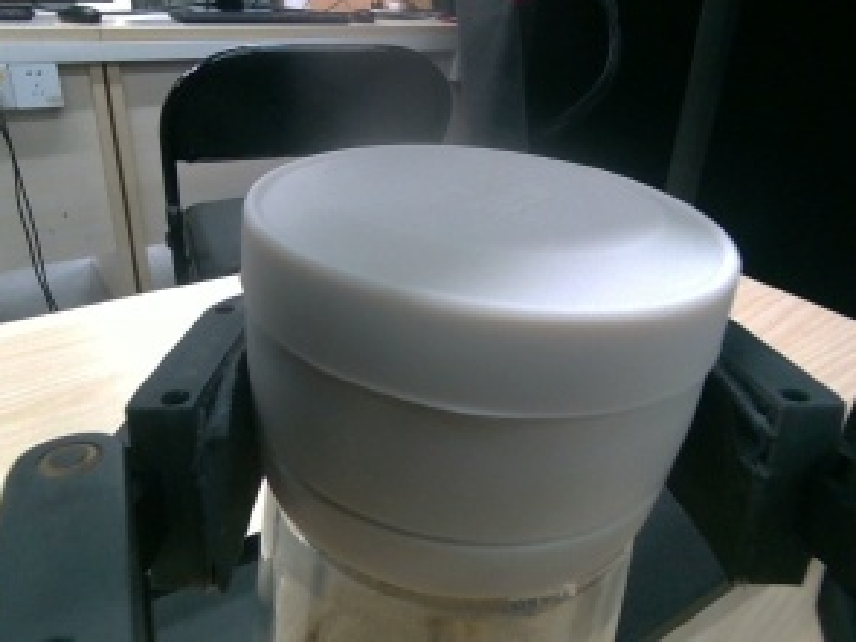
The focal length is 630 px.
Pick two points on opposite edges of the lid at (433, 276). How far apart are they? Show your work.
True size ≈ 5.2 cm
Edge pixels: (243, 255), (728, 309)
Size in pixels = √((728 - 243)² + (309 - 255)²) = 488 px
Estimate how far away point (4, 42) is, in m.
1.253
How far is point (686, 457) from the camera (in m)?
0.090
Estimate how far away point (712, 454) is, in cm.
8.3
